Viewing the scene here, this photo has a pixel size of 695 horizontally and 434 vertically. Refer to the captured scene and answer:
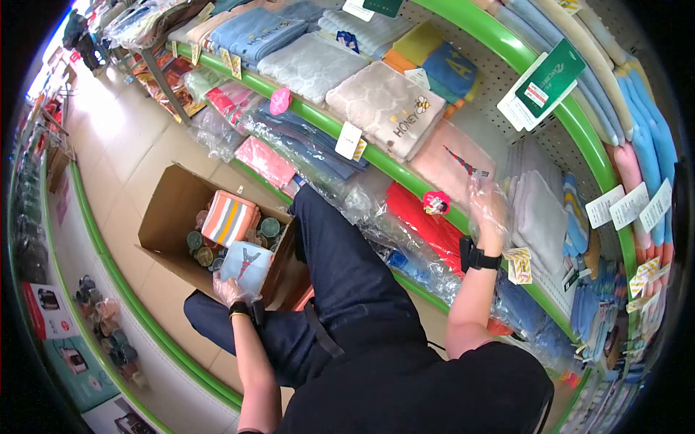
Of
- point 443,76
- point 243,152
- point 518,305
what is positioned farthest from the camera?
point 243,152

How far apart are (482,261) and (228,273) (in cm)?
68.3

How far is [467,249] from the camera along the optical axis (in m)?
0.38

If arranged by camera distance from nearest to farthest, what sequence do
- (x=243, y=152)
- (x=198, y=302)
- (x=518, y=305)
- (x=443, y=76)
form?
(x=443, y=76)
(x=198, y=302)
(x=518, y=305)
(x=243, y=152)

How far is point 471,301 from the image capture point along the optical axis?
0.32m

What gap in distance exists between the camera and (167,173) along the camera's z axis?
57.1 centimetres

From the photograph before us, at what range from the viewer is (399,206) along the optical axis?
643 millimetres

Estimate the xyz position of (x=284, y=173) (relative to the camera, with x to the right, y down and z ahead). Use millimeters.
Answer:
(-253, -153, 850)

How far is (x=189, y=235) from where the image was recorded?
834mm

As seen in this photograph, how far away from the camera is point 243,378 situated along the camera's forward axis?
0.32 meters

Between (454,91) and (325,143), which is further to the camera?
(325,143)

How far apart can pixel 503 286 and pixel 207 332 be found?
920mm

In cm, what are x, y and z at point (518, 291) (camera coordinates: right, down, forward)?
(62.6, 29.1, 61.3)

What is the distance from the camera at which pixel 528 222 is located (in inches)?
12.01

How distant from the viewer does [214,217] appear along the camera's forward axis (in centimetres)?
72.7

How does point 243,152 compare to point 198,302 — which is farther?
point 243,152

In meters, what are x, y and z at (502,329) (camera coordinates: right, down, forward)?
(0.708, 0.540, 0.745)

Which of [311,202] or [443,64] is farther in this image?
[311,202]

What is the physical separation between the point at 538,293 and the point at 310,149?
781 millimetres

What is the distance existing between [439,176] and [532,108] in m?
0.25

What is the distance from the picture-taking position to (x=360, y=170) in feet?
2.08

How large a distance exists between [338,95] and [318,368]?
0.52 meters

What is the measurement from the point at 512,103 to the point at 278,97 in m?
0.41
